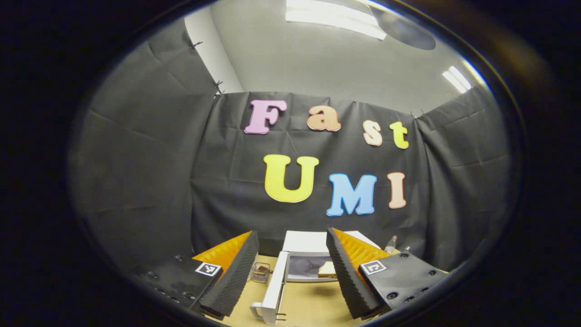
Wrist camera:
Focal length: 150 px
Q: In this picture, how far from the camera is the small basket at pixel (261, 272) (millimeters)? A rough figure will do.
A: The distance between the lens and the small basket at pixel (261, 272) is 496 mm.
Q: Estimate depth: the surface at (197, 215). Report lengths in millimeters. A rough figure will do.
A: The camera sees the surface at (197, 215) at a depth of 771 mm.
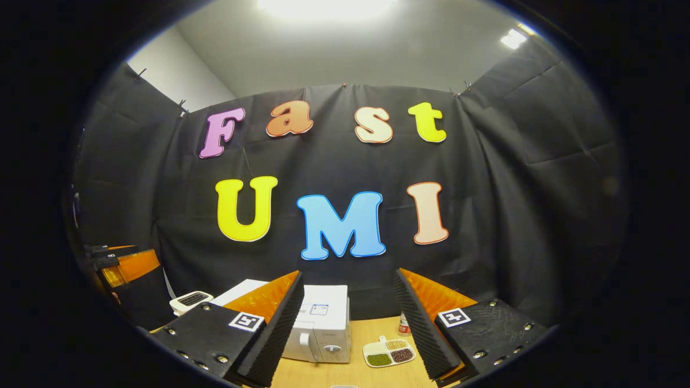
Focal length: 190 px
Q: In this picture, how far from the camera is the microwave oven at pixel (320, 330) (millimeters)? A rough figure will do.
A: The distance between the lens and the microwave oven at pixel (320, 330) is 314 mm.
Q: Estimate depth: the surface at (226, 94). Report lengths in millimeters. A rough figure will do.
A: The camera sees the surface at (226, 94) at a depth of 1693 mm.
